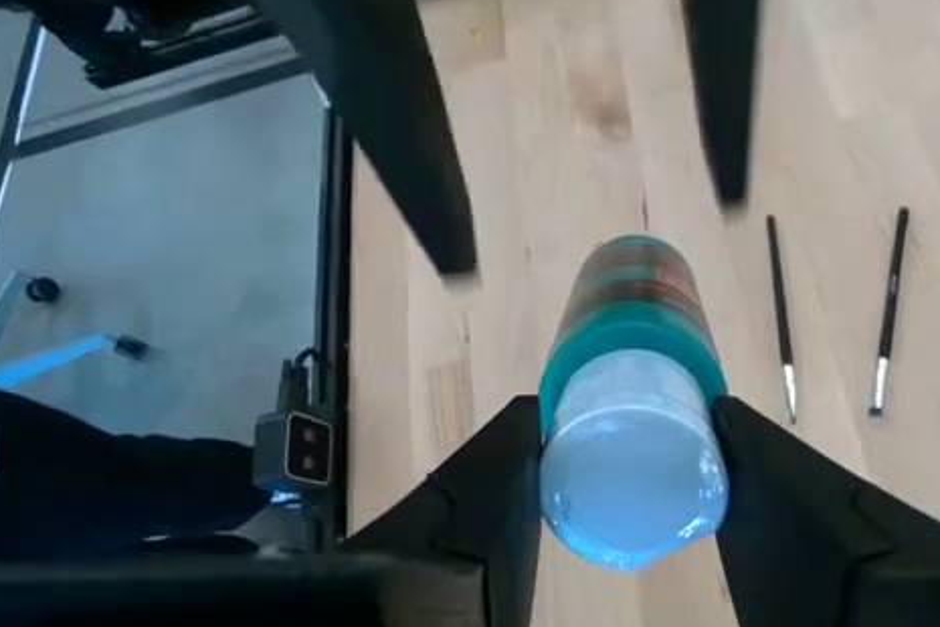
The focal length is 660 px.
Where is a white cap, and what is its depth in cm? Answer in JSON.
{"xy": [631, 468], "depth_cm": 8.9}
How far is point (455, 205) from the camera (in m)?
0.111
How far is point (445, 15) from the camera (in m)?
0.589
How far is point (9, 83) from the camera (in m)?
2.156
